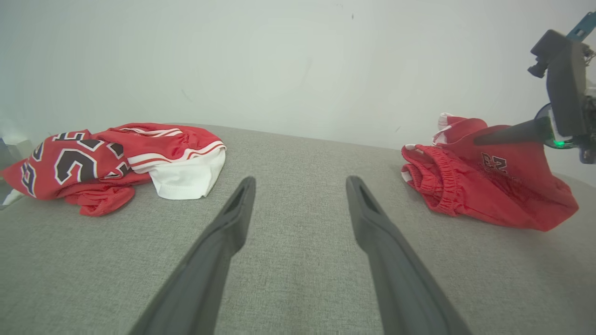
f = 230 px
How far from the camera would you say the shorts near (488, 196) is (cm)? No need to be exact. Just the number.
27
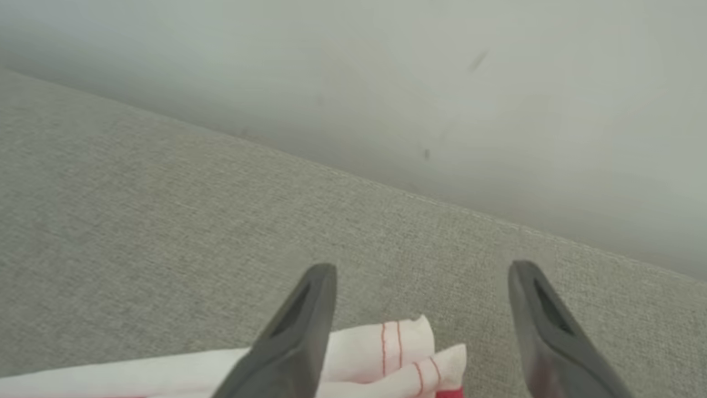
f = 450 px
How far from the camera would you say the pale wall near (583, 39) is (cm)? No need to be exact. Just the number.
24
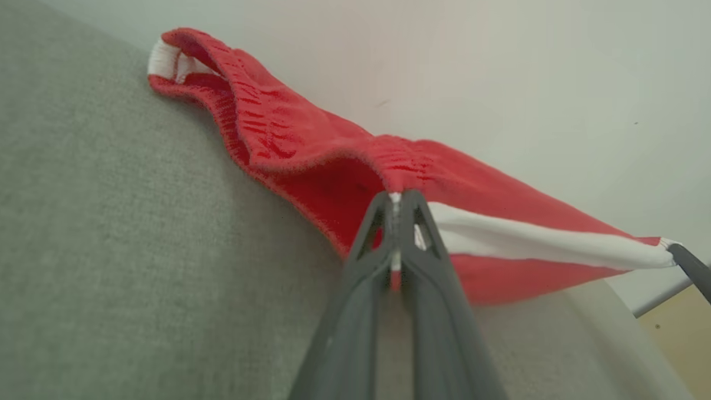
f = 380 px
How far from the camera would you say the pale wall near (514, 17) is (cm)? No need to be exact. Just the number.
40
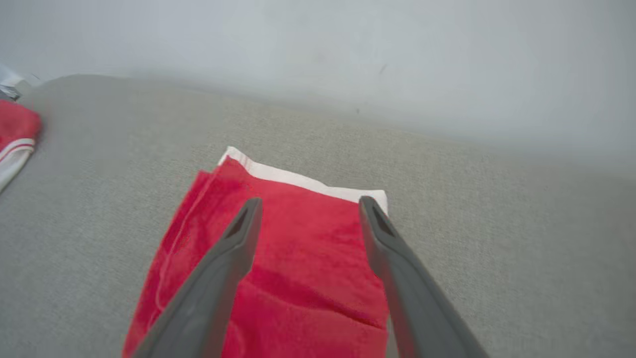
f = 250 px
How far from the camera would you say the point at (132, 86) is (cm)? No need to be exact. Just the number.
36
